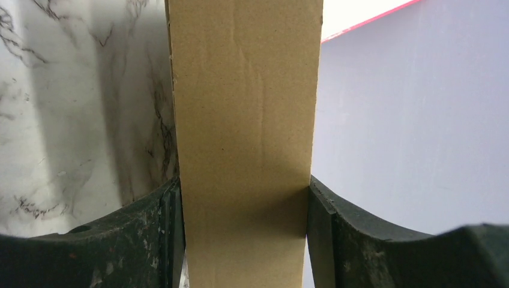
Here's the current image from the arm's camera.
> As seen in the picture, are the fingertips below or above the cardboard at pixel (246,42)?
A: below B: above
A
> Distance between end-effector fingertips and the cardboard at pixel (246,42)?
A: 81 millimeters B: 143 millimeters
A
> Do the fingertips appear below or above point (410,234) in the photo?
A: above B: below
A
